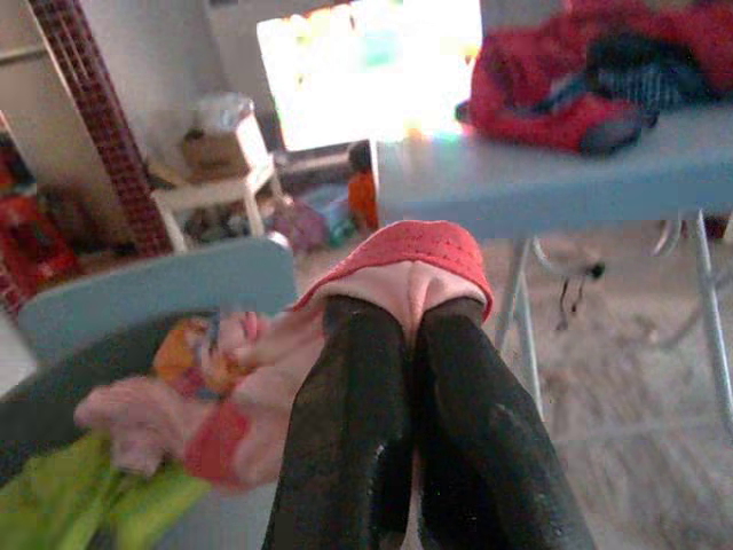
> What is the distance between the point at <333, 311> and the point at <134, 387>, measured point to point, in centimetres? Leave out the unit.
32.5
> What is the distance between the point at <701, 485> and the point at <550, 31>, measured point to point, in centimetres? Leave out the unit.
83.4
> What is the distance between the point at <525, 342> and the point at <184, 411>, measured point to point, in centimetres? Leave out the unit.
63.3
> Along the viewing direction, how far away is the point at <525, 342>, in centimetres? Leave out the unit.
81.4
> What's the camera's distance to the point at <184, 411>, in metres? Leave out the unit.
0.326
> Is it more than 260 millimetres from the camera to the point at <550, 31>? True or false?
true
